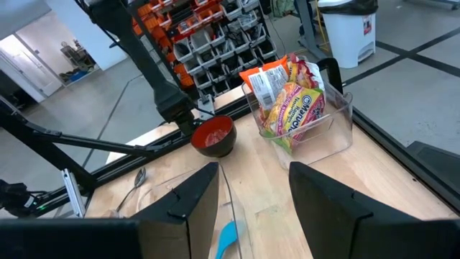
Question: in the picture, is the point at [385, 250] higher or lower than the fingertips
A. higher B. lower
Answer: B

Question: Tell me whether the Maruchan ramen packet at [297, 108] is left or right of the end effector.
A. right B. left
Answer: A

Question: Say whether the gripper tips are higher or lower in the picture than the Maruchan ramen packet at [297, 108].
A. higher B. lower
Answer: B

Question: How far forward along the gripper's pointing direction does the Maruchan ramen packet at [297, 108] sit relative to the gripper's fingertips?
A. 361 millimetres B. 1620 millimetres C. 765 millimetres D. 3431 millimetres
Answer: A

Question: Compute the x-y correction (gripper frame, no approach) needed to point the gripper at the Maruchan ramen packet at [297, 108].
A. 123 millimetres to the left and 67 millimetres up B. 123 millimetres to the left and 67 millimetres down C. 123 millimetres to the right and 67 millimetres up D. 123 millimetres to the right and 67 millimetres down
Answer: D

